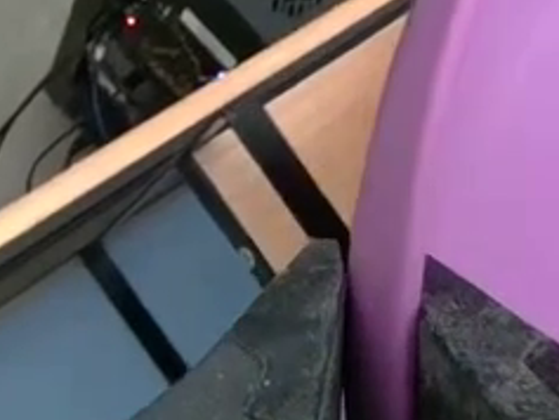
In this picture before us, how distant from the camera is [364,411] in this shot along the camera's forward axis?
91mm

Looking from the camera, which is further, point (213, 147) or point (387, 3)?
point (387, 3)

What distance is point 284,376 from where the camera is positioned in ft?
0.217

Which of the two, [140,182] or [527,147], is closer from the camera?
[527,147]

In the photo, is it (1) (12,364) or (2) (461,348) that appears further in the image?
(1) (12,364)

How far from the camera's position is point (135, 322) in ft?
1.110

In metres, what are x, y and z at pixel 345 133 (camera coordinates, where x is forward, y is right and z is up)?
(0.237, 0.021, 0.024)

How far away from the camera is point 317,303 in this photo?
0.081 m

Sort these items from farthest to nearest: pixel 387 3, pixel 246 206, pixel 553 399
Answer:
pixel 387 3
pixel 246 206
pixel 553 399

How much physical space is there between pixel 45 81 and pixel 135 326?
889 mm

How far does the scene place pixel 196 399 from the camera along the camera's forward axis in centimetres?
6.3

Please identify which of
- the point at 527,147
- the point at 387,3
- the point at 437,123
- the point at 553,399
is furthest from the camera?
the point at 387,3

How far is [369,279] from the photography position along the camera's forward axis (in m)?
0.091

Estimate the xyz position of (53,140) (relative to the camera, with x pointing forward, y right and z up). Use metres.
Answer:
(1.149, -0.337, 0.105)

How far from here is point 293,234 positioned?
208 millimetres

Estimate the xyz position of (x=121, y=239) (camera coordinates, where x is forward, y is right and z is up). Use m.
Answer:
(0.342, -0.069, -0.012)

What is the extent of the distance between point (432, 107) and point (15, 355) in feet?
0.887

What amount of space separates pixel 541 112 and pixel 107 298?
0.234 m

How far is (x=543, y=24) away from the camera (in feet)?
0.470

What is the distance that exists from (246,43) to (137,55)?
22.7cm

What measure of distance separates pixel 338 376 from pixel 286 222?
132mm

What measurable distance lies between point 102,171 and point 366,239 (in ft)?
0.868

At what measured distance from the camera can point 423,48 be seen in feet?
0.307
